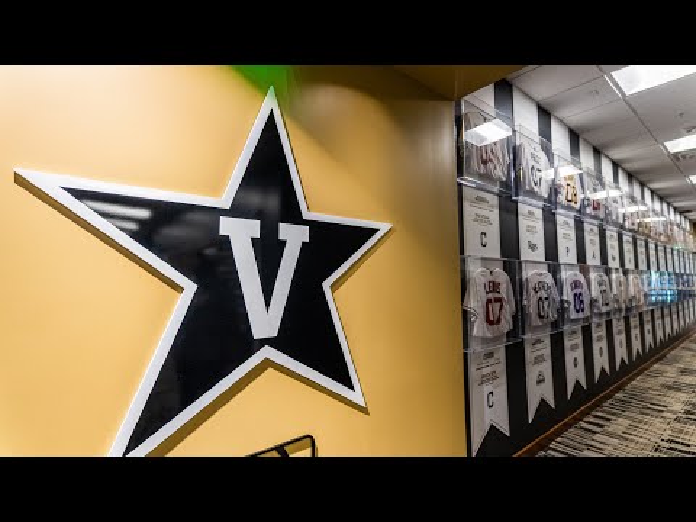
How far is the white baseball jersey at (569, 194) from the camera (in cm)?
362.7
